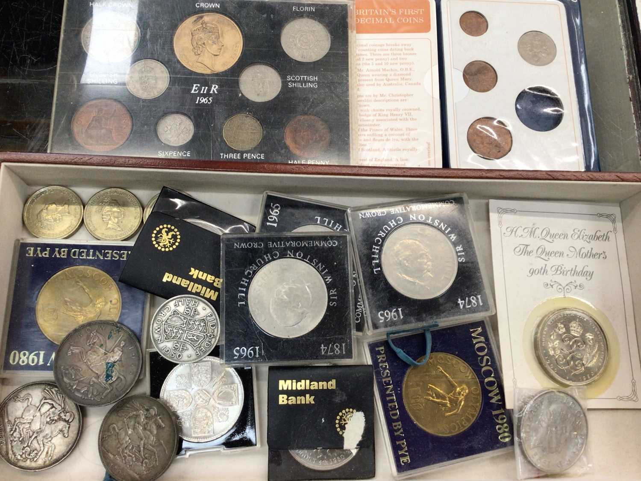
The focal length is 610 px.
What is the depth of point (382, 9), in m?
0.342
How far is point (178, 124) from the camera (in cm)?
31.6
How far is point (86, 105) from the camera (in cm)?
31.7
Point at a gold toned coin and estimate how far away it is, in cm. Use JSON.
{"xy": [442, 394], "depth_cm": 29.7}
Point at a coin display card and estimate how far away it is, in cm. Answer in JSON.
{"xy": [419, 263], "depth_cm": 30.2}
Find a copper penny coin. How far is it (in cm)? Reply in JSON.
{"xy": [102, 125], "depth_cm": 31.4}
